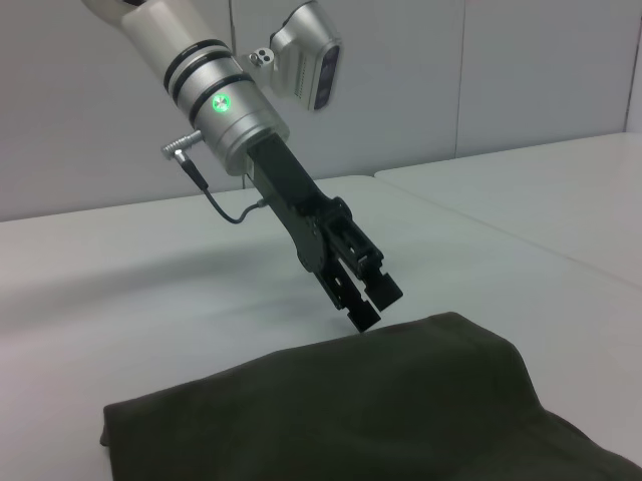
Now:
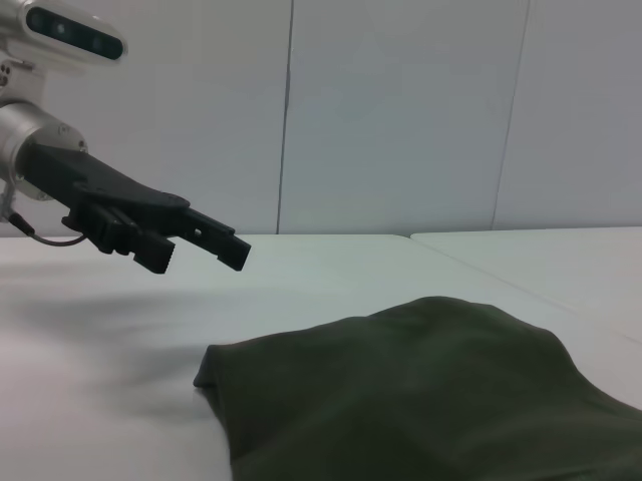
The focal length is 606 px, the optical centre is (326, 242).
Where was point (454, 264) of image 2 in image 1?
[414, 200]
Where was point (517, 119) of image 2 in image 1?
[469, 45]
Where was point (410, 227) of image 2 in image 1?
[375, 166]
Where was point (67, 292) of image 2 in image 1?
[43, 275]
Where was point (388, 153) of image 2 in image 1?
[344, 96]
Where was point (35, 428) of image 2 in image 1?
[20, 411]
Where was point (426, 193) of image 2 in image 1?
[387, 130]
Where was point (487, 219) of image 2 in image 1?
[449, 148]
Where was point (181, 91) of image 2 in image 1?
[127, 60]
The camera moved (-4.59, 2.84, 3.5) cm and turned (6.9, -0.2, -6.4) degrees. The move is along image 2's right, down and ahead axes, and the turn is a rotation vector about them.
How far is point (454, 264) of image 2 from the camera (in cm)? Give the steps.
In image 1: (414, 200)
Lens distortion: small
With the camera's turn undone = (414, 200) rotated by (-6.9, 0.2, 6.4) degrees = (416, 283)
Parallax in x = 416 - 454 = -38 px
Pixels from centre = 416 - 326 = 90 px
Depth = (focal length * move right - pixels from centre * move ahead) / parallax = (606 * (-4.59) - 90 * 3.5) / (-38) = (-2781.54 - 315) / (-38) = -3096.54 / (-38) = 81.5 cm
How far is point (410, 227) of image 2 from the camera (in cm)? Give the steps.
In image 1: (375, 166)
Lens distortion: small
With the camera's turn undone = (375, 166) rotated by (-6.9, 0.2, 6.4) degrees = (381, 245)
Parallax in x = 381 - 410 = -29 px
Pixels from centre = 381 - 326 = 55 px
Depth = (focal length * move right - pixels from centre * move ahead) / parallax = (606 * (-4.59) - 55 * 3.5) / (-29) = (-2781.54 - 192.5) / (-29) = -2974.04 / (-29) = 102.6 cm
